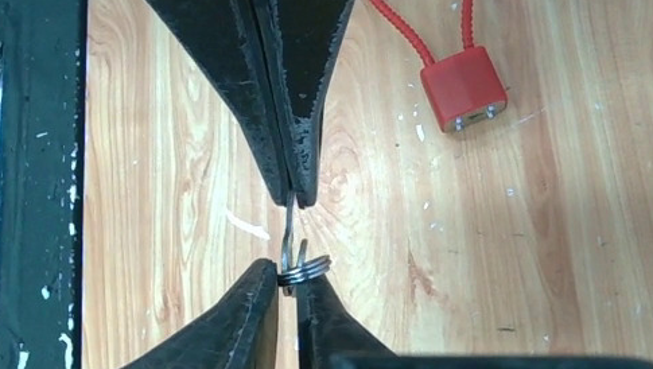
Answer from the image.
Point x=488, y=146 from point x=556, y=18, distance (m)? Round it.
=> 0.07 meters or so.
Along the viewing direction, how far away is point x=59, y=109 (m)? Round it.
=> Approximately 0.38 meters.
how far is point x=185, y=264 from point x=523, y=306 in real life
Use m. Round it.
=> My estimate is 0.18 meters.
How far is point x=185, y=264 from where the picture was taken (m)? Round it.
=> Maybe 0.33 meters.
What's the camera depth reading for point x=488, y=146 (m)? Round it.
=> About 0.29 meters.
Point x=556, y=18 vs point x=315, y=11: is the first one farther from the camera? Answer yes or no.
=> Yes.
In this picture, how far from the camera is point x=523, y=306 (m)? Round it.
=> About 0.27 meters from the camera.
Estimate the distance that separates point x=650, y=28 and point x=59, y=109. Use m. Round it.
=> About 0.35 meters.
